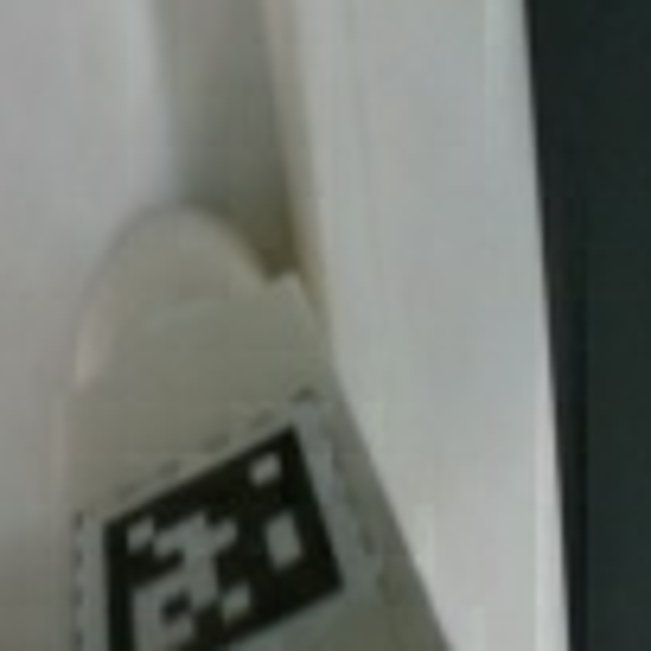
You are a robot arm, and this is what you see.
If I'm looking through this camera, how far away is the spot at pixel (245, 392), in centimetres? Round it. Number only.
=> 11
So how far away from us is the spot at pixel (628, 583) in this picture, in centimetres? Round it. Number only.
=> 18
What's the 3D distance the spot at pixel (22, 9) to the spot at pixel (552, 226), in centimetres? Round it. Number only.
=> 8
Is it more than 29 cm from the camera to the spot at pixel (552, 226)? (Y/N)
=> N
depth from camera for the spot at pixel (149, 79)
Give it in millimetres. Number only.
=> 142
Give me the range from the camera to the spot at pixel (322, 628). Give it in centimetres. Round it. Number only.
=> 8
